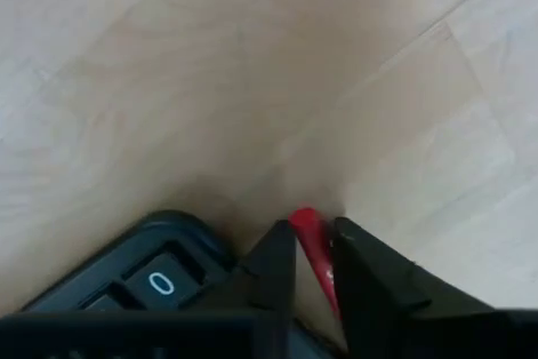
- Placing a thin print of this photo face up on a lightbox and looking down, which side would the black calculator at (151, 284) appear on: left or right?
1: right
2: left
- 2
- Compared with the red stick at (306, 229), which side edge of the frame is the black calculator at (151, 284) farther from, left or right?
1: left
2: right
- 2
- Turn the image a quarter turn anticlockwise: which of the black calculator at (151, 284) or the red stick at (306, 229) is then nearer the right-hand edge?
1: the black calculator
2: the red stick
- 1
